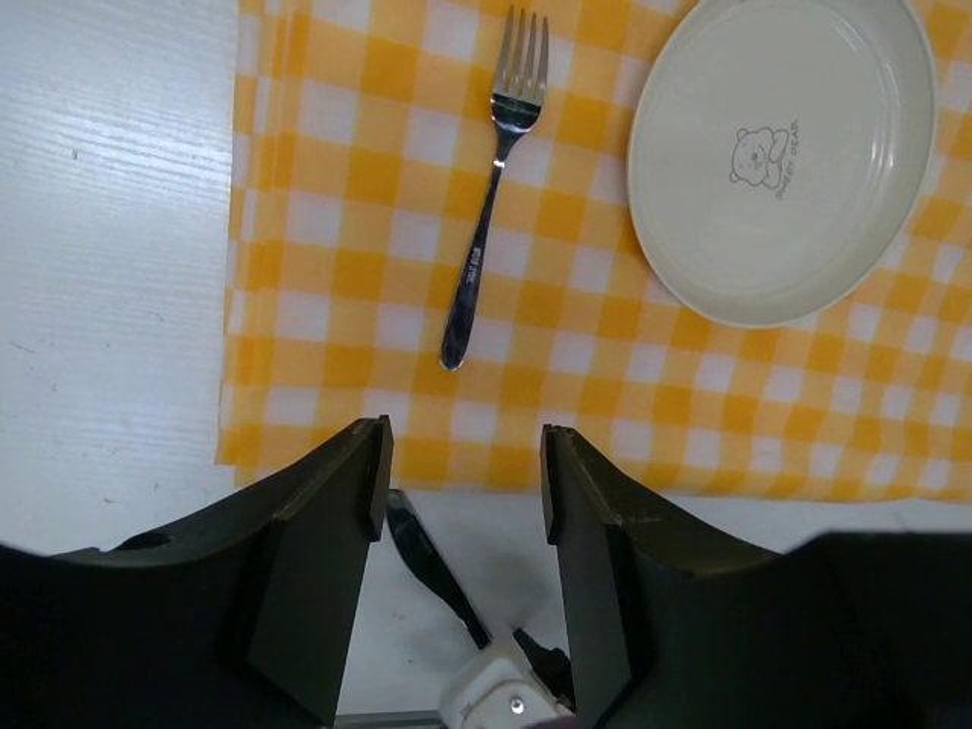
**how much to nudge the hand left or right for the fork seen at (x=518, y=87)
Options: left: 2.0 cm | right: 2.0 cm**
right: 2.0 cm

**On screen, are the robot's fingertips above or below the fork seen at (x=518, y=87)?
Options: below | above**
below

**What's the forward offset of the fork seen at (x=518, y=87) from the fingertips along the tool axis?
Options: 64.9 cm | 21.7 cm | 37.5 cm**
21.7 cm

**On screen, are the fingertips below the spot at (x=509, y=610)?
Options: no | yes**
no

